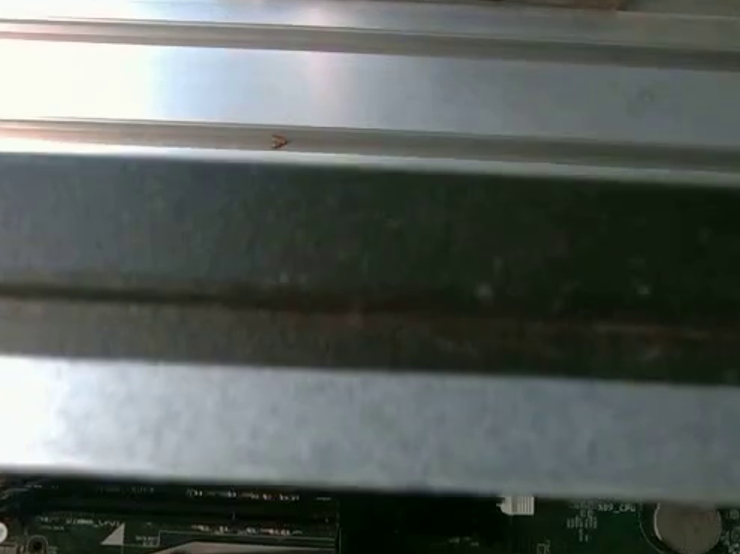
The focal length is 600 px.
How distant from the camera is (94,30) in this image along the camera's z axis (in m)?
0.223

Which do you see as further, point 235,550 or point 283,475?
point 235,550

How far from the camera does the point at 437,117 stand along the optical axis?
225mm

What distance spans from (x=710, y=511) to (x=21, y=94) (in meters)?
0.273

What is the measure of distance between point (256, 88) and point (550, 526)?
181mm

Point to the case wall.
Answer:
(337, 263)

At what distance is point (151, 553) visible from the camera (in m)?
0.168

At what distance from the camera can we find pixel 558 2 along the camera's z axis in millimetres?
233

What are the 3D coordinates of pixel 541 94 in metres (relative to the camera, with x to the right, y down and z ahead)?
(0.064, -0.068, 0.229)

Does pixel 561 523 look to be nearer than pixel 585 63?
Yes

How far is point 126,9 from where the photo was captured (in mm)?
225

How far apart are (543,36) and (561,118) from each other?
0.109 ft

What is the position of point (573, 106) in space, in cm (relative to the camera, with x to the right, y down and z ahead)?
(7.5, -6.3, 22.8)

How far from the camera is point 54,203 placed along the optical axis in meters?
0.033

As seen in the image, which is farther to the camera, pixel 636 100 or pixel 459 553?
pixel 636 100

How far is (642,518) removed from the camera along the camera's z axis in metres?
0.180

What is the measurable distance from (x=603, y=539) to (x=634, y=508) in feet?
0.044

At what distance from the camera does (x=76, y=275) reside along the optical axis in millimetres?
33
